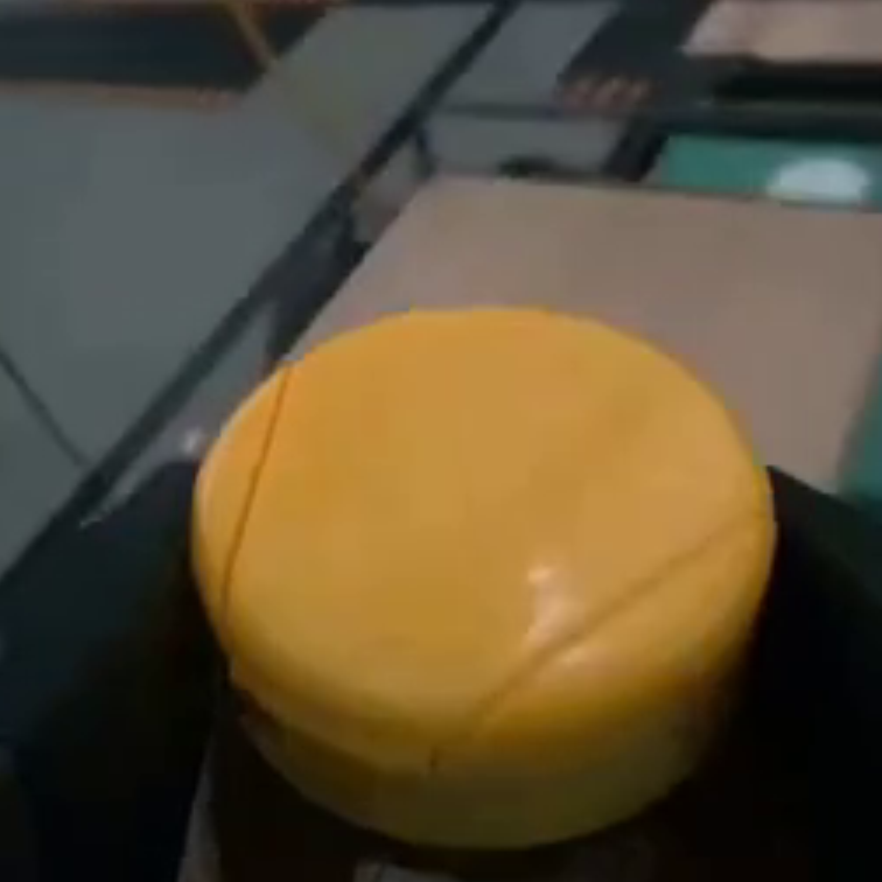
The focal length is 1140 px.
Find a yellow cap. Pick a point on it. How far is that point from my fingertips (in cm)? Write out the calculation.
Where the fingertips would meet: at (475, 519), depth ≈ 11.0 cm
Yellow cap: at (488, 502), depth ≈ 8.9 cm
Forward = object depth - fingertip depth = 8.9 - 11.0 = -2.1 cm
Right of the fingertips ≈ -0.1 cm
Down from the fingertips ≈ -0.5 cm
Straight-line distance = √(forward² + right² + down²) = √((-2.1)² + (-0.1)² + (-0.5)²) = 2.2 cm
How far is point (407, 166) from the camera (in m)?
2.34
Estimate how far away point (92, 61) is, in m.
3.24
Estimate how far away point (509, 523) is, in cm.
8.7
